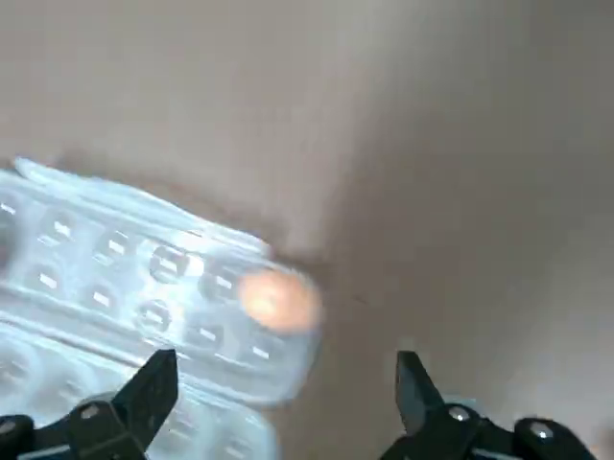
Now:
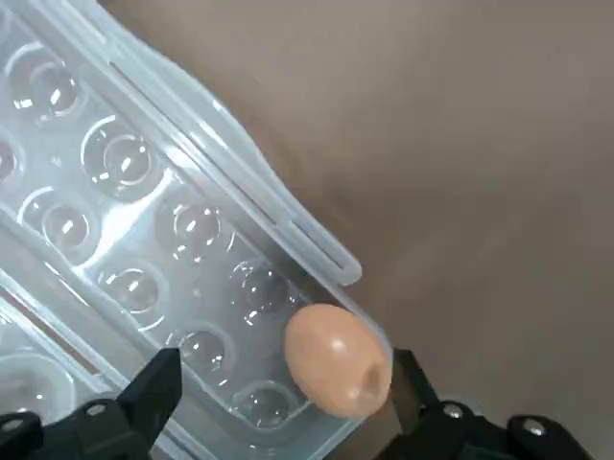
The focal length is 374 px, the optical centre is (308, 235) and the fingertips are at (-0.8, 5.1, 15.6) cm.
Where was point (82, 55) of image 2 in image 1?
[62, 198]
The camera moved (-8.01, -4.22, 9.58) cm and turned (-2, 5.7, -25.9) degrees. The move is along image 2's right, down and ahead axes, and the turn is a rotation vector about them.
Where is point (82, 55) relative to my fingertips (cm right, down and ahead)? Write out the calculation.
Match in image 1: (62, 198)
Lens distortion: small, but the shift is too small to rely on once the turn is undone
Estimated depth ≈ 16.9 cm
Right of the camera ≈ -10.3 cm
Down from the camera ≈ -8.3 cm
Offset = (right, down, depth) − fingertips = (-10.3, -8.3, 16.9) − (-0.8, 5.1, 15.6) = (-9.5, -13.4, 1.3) cm
Would the fingertips close on that exact spot? no
